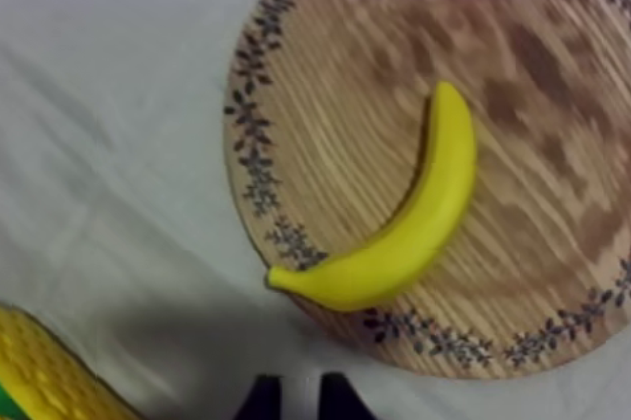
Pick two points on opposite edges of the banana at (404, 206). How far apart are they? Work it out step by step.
Real size ≈ 14.4 cm
Edge pixels: (318, 302), (474, 130)
Size in the image = √((474 − 318)² + (302 − 130)²) = 232 px
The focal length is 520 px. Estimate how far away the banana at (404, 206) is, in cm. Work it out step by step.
Distance = focal length × real size ÷ size in the image = 520 × 14.4 ÷ 232 = 32.3 cm
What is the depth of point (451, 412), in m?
0.315
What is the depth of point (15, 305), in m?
0.380
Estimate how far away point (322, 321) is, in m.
0.324
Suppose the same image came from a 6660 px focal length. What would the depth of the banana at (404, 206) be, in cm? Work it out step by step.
Distance = focal length × real size ÷ size in the image = 6660 × 14.4 ÷ 232 = 413.4 cm
